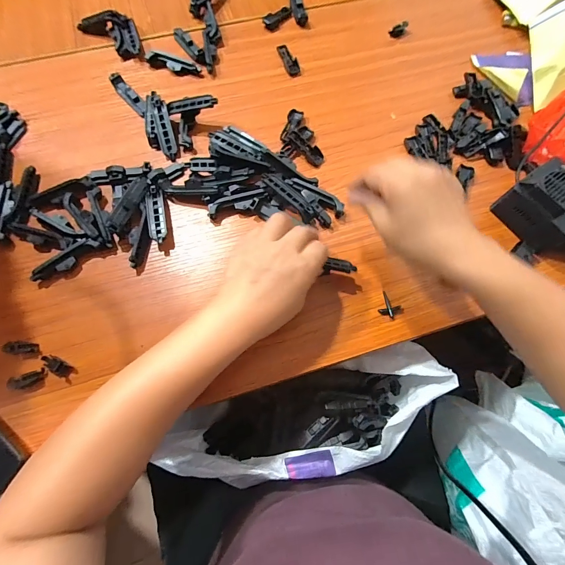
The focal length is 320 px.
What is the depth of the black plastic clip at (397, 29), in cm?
46.3
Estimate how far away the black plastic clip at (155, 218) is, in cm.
36.0
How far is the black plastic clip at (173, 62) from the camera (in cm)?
42.8
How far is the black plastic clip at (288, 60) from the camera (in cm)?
43.8
